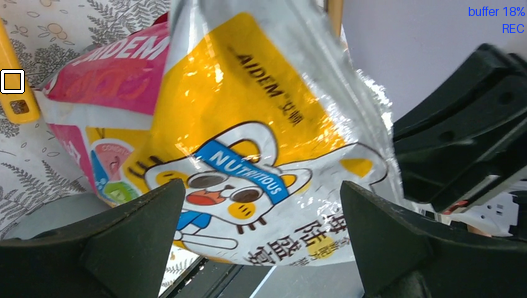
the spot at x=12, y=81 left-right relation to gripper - left
